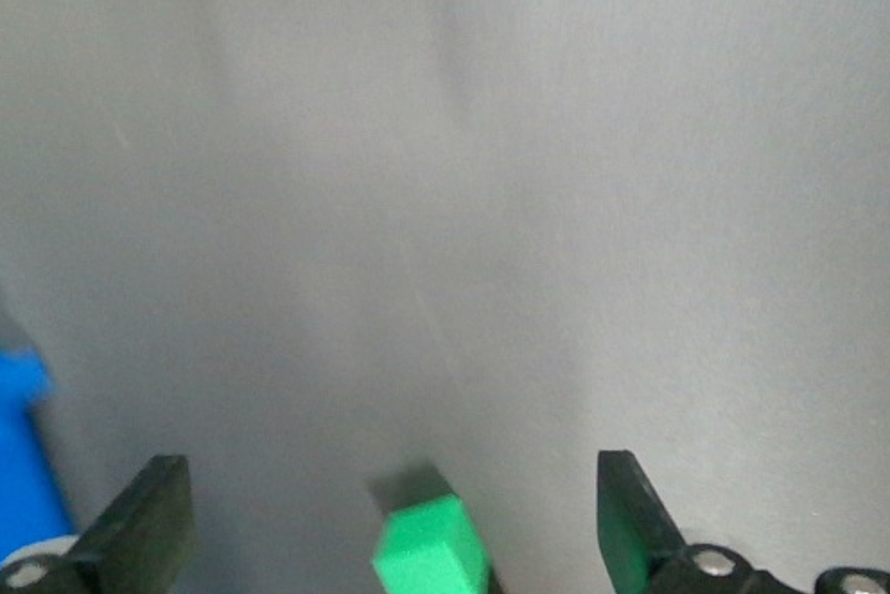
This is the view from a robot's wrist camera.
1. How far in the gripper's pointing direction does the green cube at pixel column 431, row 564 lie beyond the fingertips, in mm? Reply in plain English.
The approach depth from the fingertips to the green cube at pixel column 431, row 564 is about 97 mm.
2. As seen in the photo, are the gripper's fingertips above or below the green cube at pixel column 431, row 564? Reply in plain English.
In the photo, the gripper's fingertips are above the green cube at pixel column 431, row 564.
